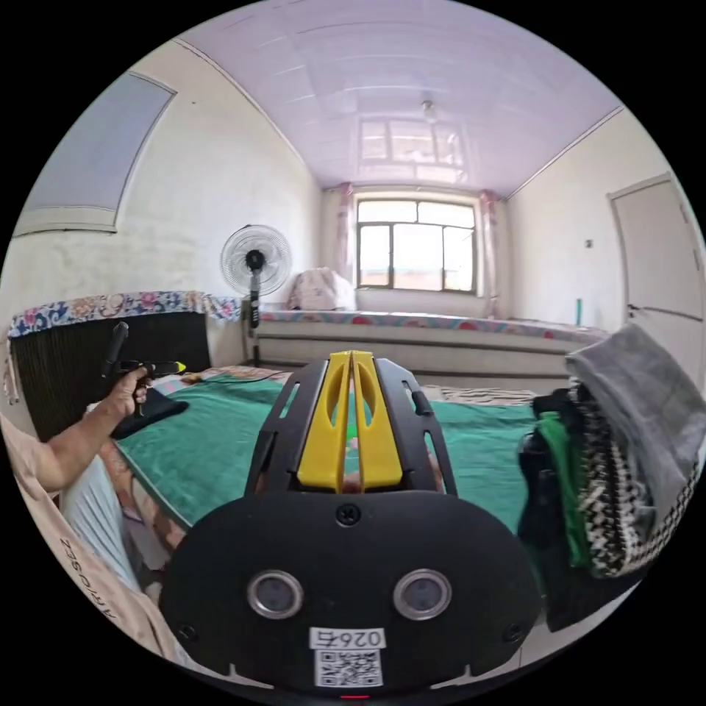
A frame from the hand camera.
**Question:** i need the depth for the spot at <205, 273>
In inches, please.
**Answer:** About 127.0 in.

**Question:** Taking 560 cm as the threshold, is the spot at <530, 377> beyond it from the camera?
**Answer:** No

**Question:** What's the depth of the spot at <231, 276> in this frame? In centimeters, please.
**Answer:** Its depth is about 309.9 cm.

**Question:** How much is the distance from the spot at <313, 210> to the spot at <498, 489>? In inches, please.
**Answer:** Around 377.6 in, point to point.

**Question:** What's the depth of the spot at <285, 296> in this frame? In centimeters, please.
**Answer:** Roughly 644.1 cm.

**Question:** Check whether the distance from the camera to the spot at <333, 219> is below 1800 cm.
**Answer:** Yes

